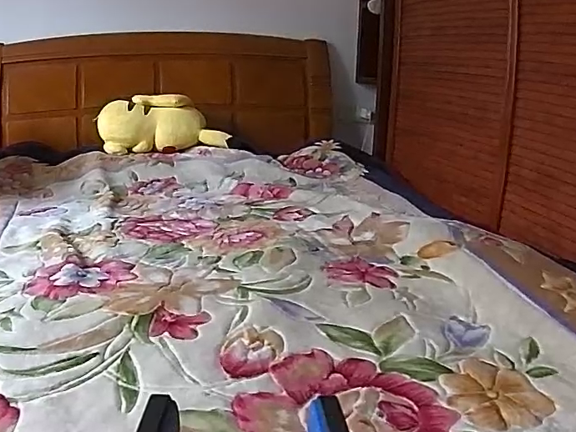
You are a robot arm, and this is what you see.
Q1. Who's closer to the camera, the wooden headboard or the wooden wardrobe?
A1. the wooden wardrobe

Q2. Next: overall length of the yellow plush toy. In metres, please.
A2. 0.37 metres

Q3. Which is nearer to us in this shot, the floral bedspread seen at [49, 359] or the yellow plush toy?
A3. the floral bedspread

